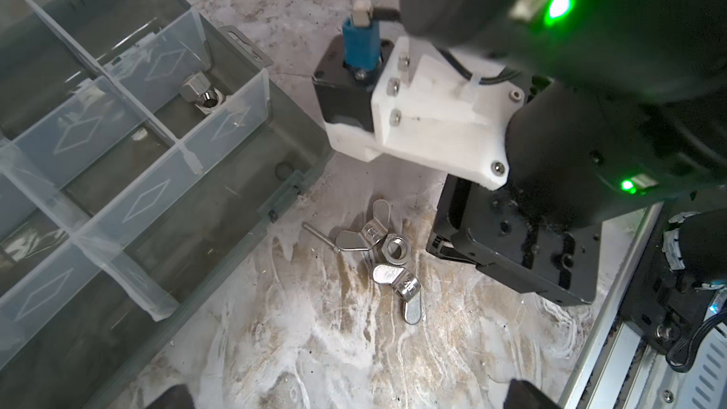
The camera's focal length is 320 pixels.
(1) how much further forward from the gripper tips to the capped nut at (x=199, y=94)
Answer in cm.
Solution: 21.5cm
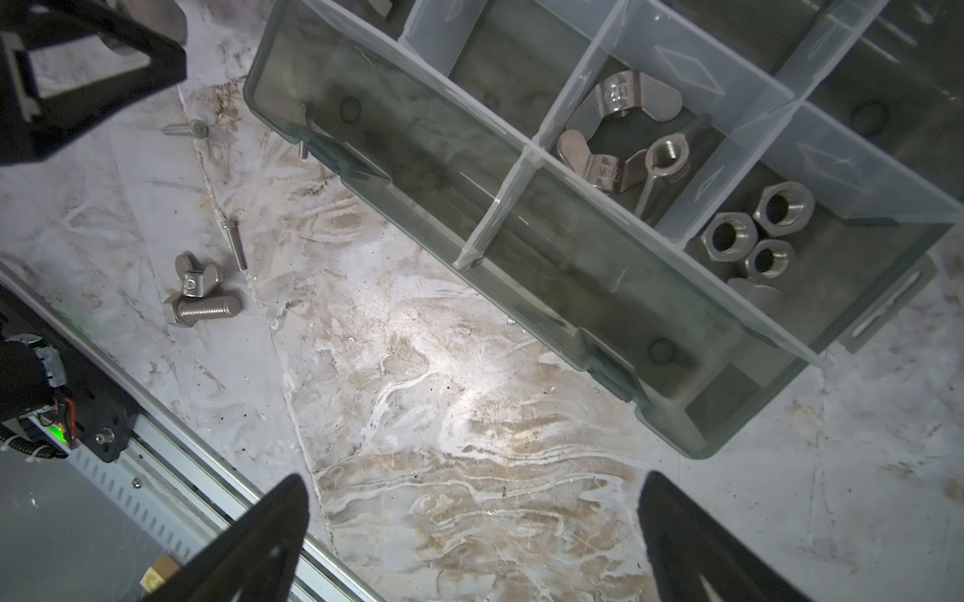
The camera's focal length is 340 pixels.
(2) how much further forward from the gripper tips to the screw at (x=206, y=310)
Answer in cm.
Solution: 16.6cm
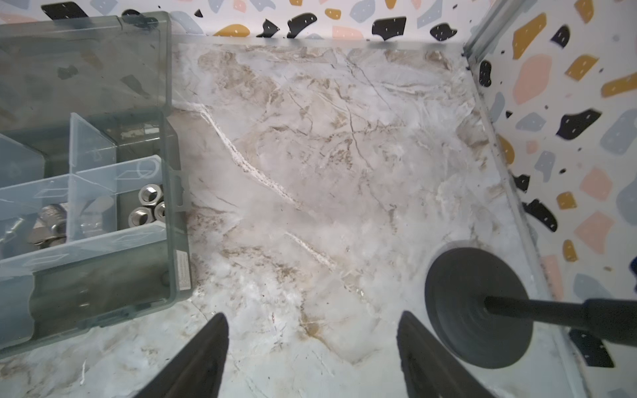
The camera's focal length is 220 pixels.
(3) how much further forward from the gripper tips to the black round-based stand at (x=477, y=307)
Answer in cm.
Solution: 9.9cm
